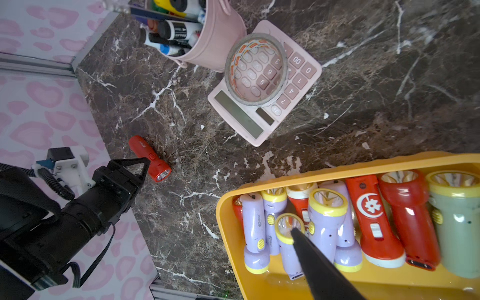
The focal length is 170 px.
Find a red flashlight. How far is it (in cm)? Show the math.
Location: (159, 169)
Opposite edges: (129, 139), (166, 177)
Size in pixels = sqrt((166 - 129)^2 + (177 - 139)^2) = 53 px
Real size: about 12.4 cm
Distance from the camera = focal length * real size / size in pixels = 170 * 12.4 / 53 = 39.8 cm
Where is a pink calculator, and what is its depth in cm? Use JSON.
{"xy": [259, 117], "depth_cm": 28.4}
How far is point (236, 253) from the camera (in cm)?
30.2
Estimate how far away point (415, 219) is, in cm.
20.4
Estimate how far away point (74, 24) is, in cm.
43.4
